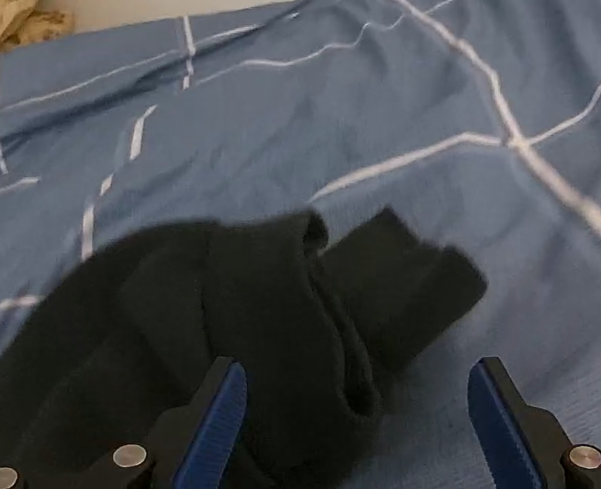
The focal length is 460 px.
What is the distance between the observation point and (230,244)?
165mm

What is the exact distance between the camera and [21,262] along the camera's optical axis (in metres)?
0.337

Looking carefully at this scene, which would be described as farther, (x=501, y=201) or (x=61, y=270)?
(x=61, y=270)

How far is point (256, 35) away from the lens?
2.263 feet

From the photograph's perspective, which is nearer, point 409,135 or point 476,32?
point 409,135

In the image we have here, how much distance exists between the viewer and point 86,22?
2.848ft

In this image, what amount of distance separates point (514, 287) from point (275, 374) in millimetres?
112

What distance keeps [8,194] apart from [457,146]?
50.2cm

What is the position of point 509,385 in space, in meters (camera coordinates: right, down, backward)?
(0.046, 0.032, -0.094)

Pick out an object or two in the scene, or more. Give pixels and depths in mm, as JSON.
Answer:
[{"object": "pants", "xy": [290, 322], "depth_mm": 145}]

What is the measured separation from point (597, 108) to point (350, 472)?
10.98 inches

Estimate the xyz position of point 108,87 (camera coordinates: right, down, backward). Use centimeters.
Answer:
(-29.6, -23.4, -63.9)

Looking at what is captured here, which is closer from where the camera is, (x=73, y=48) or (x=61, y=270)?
(x=61, y=270)

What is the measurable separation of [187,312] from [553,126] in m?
0.264

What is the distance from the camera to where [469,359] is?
0.169 meters

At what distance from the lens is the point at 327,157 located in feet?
1.062

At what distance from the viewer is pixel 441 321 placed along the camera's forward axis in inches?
6.29

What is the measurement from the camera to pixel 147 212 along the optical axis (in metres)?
0.344
